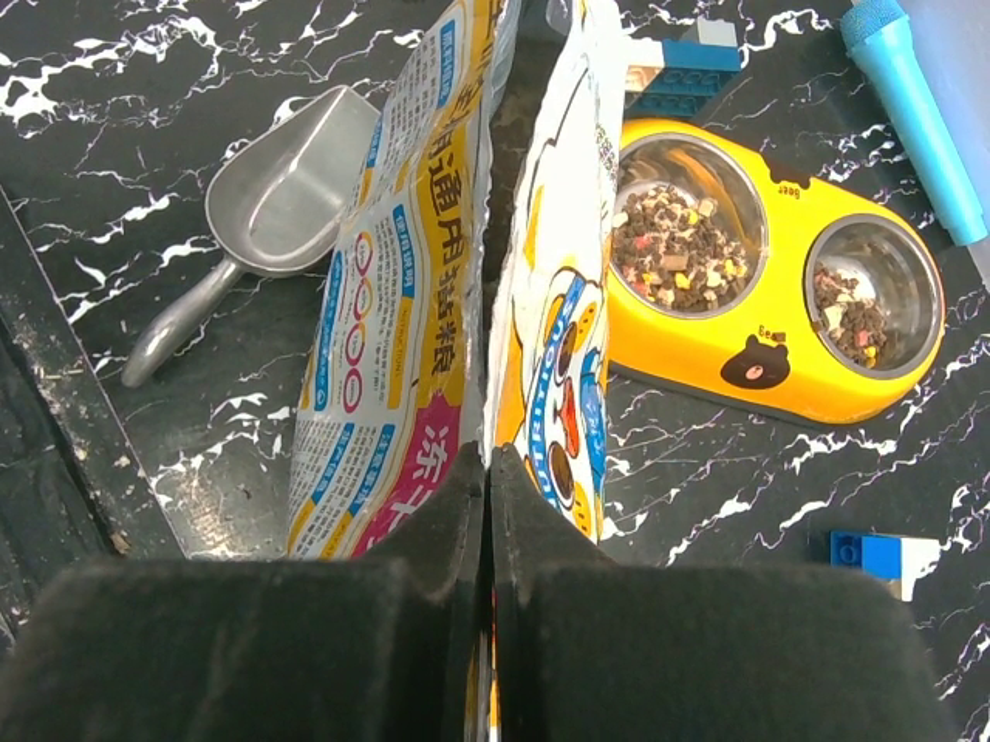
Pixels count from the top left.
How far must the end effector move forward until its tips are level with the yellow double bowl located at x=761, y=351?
22.0 cm.

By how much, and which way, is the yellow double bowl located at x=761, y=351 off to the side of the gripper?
19.6 cm right.

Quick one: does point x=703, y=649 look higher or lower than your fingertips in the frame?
Lower.

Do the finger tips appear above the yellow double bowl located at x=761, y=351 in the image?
No.

